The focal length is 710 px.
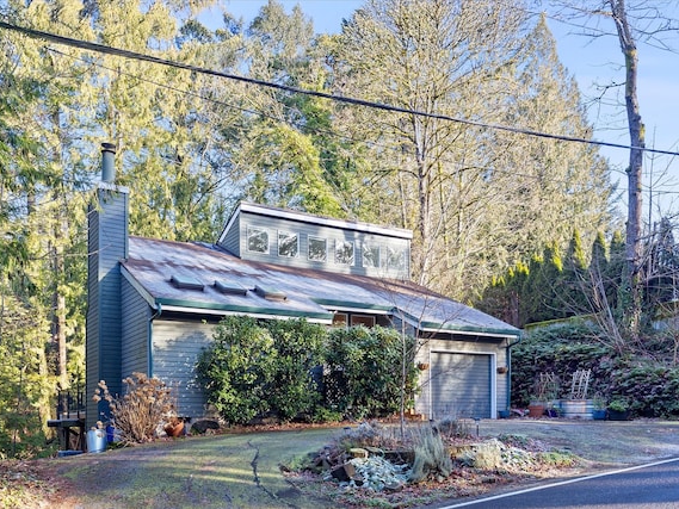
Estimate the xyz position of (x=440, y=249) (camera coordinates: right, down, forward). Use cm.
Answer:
(408, -19, 2885)

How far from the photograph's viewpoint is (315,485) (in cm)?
903

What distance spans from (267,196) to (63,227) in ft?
31.8

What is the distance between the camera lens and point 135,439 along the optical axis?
1252 centimetres

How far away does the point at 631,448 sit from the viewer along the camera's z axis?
40.5ft

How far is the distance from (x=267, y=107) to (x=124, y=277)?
16.6 metres

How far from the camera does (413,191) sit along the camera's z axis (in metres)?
30.0

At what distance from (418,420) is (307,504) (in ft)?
26.9

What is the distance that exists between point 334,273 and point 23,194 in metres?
9.03

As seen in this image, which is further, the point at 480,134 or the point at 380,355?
the point at 480,134

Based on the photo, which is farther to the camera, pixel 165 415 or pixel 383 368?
pixel 383 368

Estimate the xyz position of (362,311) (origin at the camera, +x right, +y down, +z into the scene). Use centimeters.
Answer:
(57, 145, 1814)

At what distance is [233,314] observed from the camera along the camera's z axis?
14.8 m

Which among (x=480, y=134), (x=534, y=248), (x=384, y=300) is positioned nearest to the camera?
(x=384, y=300)

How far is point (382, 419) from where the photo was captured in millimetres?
16021

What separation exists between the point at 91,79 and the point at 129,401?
1520 centimetres

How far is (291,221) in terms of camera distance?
69.4 ft

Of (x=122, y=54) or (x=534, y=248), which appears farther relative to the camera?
(x=534, y=248)

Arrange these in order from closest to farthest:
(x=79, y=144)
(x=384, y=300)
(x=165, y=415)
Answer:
(x=165, y=415)
(x=384, y=300)
(x=79, y=144)

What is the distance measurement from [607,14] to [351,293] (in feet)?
45.7

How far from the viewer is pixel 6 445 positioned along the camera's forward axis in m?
22.9

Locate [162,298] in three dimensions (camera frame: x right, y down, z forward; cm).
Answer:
(-344, 86, 1387)

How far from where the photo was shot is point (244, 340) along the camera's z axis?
14208mm
